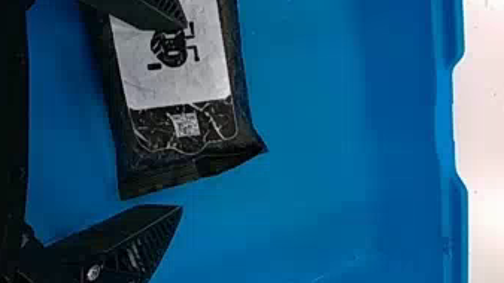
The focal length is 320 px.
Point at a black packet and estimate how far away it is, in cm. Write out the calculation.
Pixel: (187, 136)
Opposite edges: (103, 78), (240, 51)
Size in the image = √((240 - 103)² + (78 - 51)²) = 140 px
Real size ≈ 7.5 cm
Distance = focal length · real size / size in the image = 320 · 7.5 / 140 = 17.1 cm
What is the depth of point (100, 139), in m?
0.186
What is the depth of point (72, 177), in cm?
18.4
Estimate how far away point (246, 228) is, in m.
0.240
